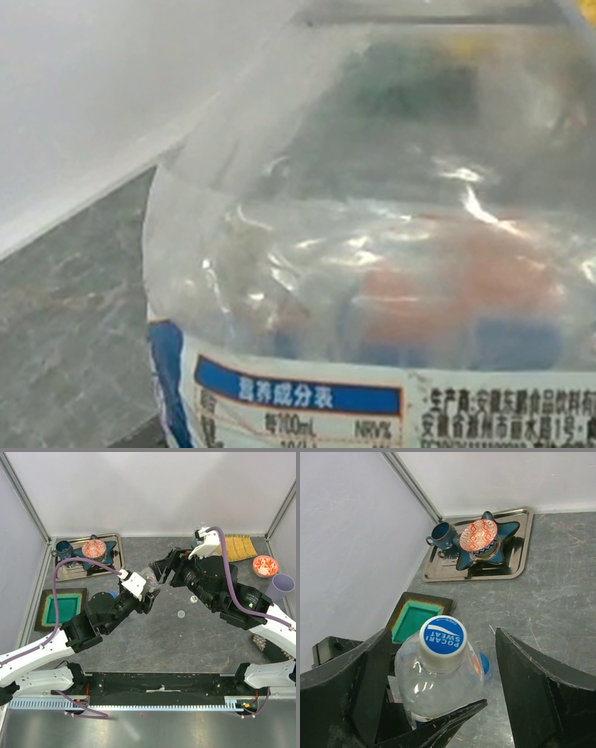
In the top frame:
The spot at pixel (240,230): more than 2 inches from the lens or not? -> Yes.
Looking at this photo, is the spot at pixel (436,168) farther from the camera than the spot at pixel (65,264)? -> No.
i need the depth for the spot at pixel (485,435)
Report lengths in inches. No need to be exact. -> Roughly 3 inches.
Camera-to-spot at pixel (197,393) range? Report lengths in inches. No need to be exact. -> Roughly 3 inches.
